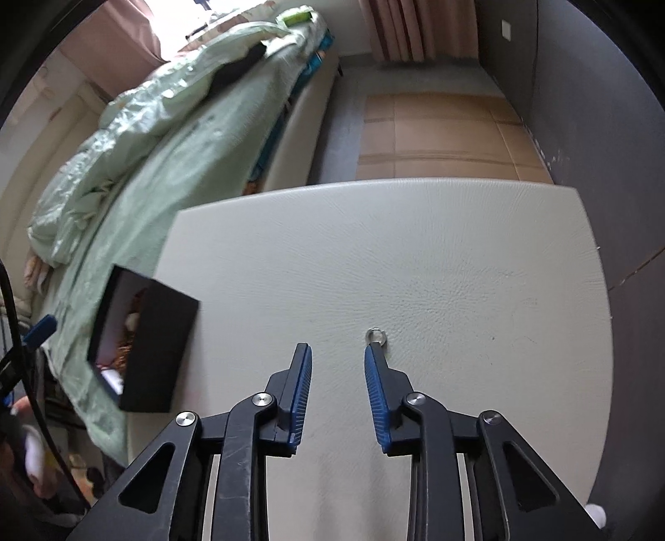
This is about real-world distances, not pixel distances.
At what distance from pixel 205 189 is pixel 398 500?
41.8 cm

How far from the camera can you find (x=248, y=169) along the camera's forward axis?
420 mm

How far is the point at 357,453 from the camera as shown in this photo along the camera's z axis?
13.1 centimetres

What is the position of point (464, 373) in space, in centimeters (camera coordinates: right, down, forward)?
(7.5, 5.1, 13.0)

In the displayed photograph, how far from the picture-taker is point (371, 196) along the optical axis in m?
0.19

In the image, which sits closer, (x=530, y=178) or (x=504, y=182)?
(x=504, y=182)

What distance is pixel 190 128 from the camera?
0.40m

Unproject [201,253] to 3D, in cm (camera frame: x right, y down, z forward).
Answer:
(-13.5, -3.2, 22.9)

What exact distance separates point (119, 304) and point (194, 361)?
119 millimetres

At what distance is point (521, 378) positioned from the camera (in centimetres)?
11.6

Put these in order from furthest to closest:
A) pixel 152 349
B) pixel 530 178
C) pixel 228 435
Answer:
pixel 530 178, pixel 152 349, pixel 228 435

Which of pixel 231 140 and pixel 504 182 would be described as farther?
pixel 231 140

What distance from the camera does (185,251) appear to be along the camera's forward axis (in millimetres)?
240

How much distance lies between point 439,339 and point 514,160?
85.8cm

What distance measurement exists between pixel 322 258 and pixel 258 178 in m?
0.39

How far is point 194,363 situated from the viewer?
0.19 meters

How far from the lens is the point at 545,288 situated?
0.416 feet

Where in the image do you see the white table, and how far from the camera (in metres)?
(416, 250), 0.166 metres

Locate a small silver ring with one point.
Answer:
(375, 334)
